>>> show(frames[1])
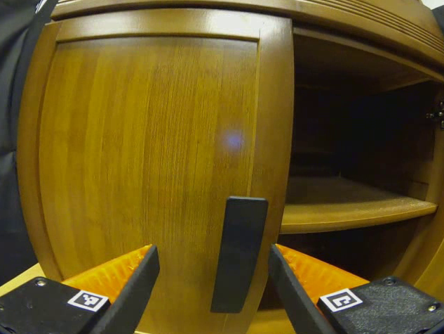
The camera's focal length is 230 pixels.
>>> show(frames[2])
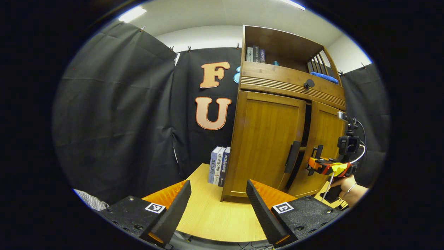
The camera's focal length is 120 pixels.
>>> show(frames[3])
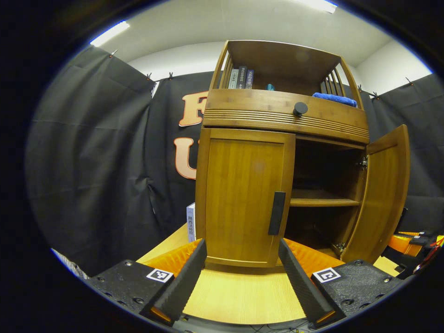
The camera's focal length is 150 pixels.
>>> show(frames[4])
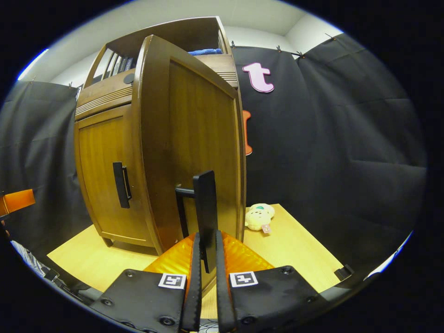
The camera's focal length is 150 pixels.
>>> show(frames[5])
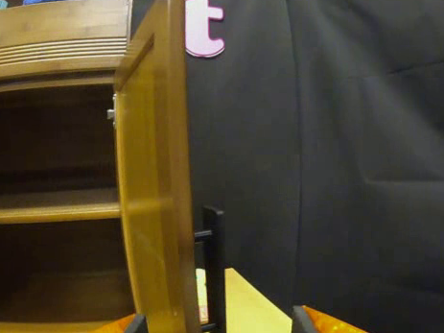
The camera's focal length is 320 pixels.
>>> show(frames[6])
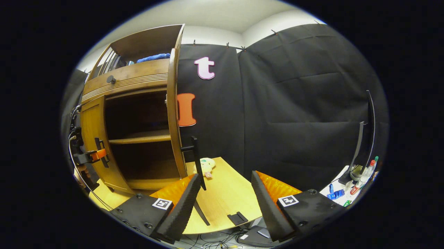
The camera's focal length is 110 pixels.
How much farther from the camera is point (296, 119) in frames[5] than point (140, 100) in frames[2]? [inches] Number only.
11.9
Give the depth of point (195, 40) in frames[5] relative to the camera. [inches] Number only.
33.8
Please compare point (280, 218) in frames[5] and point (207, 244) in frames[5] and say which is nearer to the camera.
point (207, 244) in frames[5]
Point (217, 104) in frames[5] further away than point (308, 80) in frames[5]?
no
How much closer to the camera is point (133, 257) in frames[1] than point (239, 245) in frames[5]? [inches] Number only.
30.6
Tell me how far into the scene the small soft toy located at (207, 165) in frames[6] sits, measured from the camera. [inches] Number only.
20.3
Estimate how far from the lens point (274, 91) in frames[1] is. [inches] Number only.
7.0
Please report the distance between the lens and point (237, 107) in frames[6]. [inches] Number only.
36.3
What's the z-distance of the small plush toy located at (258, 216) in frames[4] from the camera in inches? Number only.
17.7
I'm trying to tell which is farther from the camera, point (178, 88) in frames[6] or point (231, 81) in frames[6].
point (231, 81) in frames[6]
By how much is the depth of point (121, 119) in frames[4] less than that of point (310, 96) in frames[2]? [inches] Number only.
5.1
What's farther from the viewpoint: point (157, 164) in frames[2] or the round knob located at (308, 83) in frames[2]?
point (157, 164) in frames[2]
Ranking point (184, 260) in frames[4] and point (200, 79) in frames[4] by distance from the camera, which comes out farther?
point (200, 79) in frames[4]
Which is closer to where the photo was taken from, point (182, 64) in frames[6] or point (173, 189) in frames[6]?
point (173, 189) in frames[6]
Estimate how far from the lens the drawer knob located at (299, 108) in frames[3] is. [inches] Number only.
13.2
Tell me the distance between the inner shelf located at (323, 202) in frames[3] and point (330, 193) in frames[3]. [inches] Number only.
8.8
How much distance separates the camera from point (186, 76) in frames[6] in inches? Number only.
29.6
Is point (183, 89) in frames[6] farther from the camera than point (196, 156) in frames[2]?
no
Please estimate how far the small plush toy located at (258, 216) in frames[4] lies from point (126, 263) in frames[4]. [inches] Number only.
16.7
